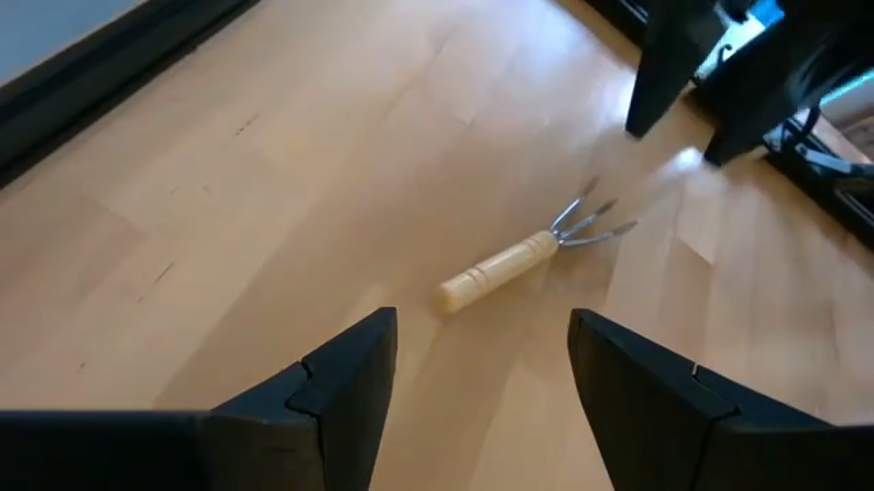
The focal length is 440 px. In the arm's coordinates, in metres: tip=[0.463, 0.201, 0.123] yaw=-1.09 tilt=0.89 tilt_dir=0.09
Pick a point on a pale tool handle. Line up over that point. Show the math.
Pale tool handle: pixel (462, 291)
Spot straight below the gripper: (352, 394)
Gap right in the image ≈ 0.052 m
Gap up in the image ≈ 0.055 m
Image right, in the arm's axes = (cos(yaw), sin(yaw)) = (cos(-1.09), sin(-1.09)) = (0.462, -0.887)
Image up, in the arm's axes = (-sin(yaw), cos(yaw)) = (0.887, 0.462)
Move = gap right · image right + gap up · image up = 0.052 · (0.462, -0.887) + 0.055 · (0.887, 0.462) = (0.073, -0.021) m
Target = tip + move = (0.463, 0.201) + (0.073, -0.021) = (0.536, 0.180) m
Length of the move = √(0.073² + (-0.021)²) = 0.076 m
Already lined up (within 0.02 m)? 0.076 ≥ 0.02, so no
